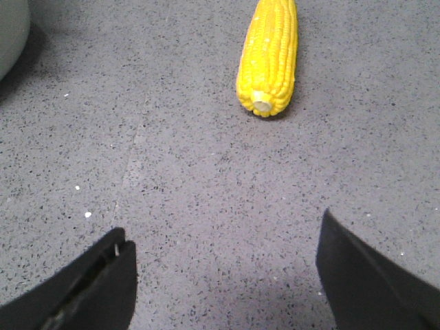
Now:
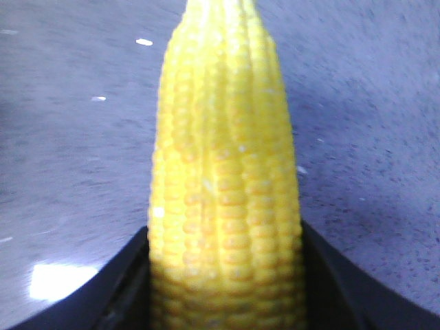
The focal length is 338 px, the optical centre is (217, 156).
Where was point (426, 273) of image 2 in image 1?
[361, 107]
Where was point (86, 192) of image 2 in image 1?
[128, 68]
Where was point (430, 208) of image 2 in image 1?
[358, 74]
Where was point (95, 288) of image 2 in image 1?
on the gripper
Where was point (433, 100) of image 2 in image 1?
[352, 22]
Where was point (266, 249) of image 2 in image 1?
moved
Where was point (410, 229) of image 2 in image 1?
[346, 85]
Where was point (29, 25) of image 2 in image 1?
out of view
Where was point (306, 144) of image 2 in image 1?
hidden
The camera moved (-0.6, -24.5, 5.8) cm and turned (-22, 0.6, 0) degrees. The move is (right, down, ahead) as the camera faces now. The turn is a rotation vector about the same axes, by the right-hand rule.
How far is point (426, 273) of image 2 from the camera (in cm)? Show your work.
Same point in image 1: (361, 107)
Lens distortion: small
Corrected for the turn = (361, 107) rotated by (22, -0.6, 0) degrees = (377, -40)
Parallax in y = -40 - 273 = -313 px
Pixels from centre = -40 - 156 = -196 px
Depth = (focal length * move down - pixels from centre * move ahead) / parallax = (338 * (-24.5) - (-196) * 5.8) / (-313) = (-8281 - (-1136.8)) / (-313) = -7144.2 / (-313) = 22.8 cm
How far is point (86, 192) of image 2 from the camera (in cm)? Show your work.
Same point in image 1: (128, 68)
Lens distortion: small
Corrected for the turn = (128, 68) rotated by (22, -0.6, 0) degrees = (105, -96)
Parallax in y = -96 - 192 = -288 px
Pixels from centre = -96 - 156 = -252 px
Depth = (focal length * move down - pixels from centre * move ahead) / parallax = (338 * (-24.5) - (-252) * 5.8) / (-288) = (-8281 - (-1461.6)) / (-288) = -6819.4 / (-288) = 23.7 cm
